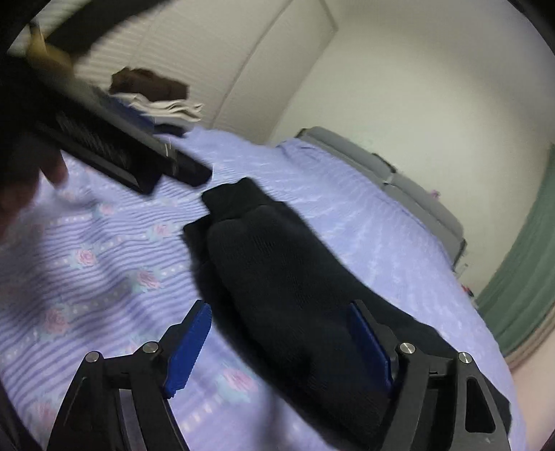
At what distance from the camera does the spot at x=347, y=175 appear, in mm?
Somewhere near 1555mm.
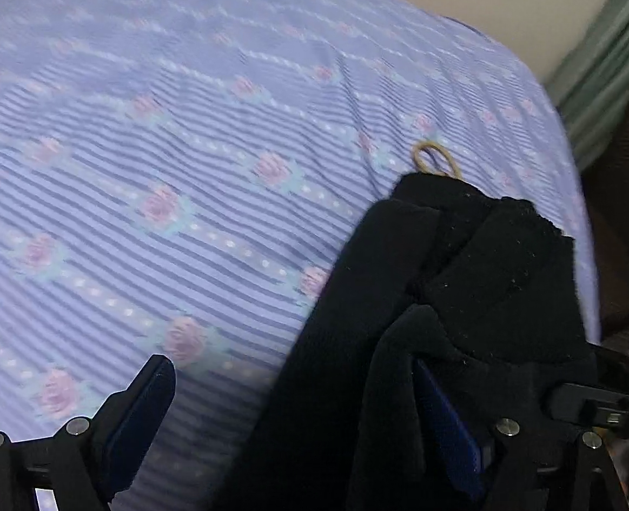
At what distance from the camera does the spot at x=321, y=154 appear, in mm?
Somewhere near 194mm.
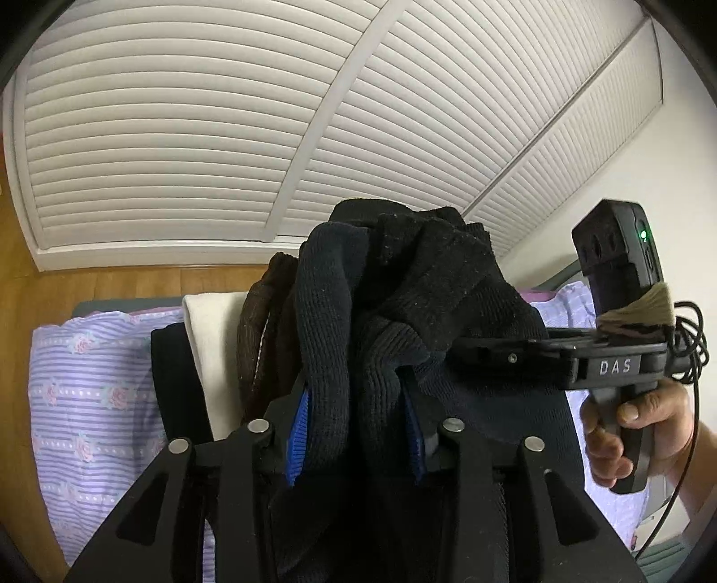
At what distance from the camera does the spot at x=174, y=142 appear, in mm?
Somewhere near 528mm.
